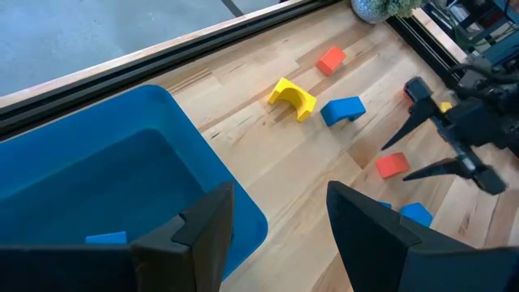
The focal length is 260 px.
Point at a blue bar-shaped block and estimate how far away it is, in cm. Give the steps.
Position in the image: (114, 238)
Edge pixels: (85, 239), (125, 237)
Size in pixels = sqrt((125 - 85)^2 + (239 - 237)^2) = 40 px
Real size ≈ 3.3 cm
Depth = focal length * real size / size in pixels = 260 * 3.3 / 40 = 21.4 cm
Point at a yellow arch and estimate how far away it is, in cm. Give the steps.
Position in the image: (289, 92)
Edge pixels: (274, 88), (311, 111)
Size in pixels = sqrt((311 - 274)^2 + (111 - 88)^2) = 44 px
Real size ≈ 6.2 cm
Depth = focal length * real size / size in pixels = 260 * 6.2 / 44 = 36.6 cm
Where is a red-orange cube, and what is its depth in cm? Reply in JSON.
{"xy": [334, 57], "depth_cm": 46.3}
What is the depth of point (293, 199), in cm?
33.9
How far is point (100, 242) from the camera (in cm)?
22.2
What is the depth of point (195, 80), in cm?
36.0
